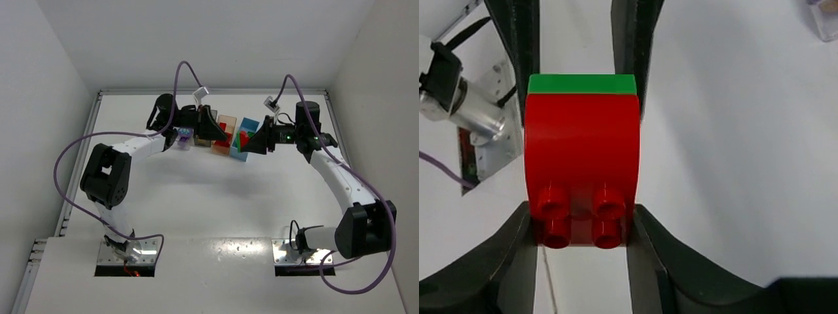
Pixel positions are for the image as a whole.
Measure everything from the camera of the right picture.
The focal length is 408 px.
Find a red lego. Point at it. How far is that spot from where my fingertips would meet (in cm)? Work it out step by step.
Where the fingertips would meet: at (583, 212), depth ~ 14.9 cm
Red lego: at (581, 160), depth ~ 10.8 cm
Forward = object depth - fingertip depth = 10.8 - 14.9 = -4.1 cm
Right of the fingertips ~ 0.0 cm
Down from the fingertips ~ -2.0 cm
Total distance = sqrt(forward**2 + right**2 + down**2) = sqrt((-4.1)**2 + 0.0**2 + (-2.0)**2) = 4.6 cm
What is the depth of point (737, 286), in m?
0.074
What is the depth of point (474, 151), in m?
0.643
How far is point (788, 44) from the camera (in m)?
0.403
